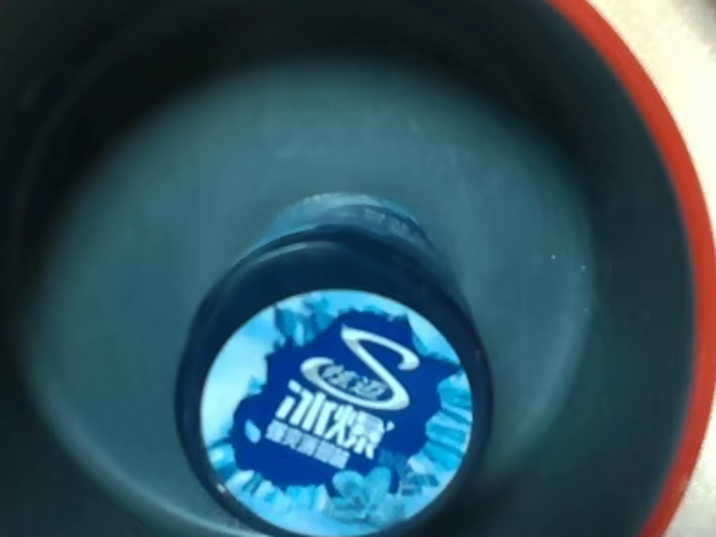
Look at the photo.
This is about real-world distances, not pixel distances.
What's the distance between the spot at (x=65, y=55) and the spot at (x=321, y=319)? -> 9.3 cm
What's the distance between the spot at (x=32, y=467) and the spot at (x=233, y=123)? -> 8.6 cm
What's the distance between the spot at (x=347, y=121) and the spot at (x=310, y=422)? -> 9.4 cm
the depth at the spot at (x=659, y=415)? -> 18.8 cm
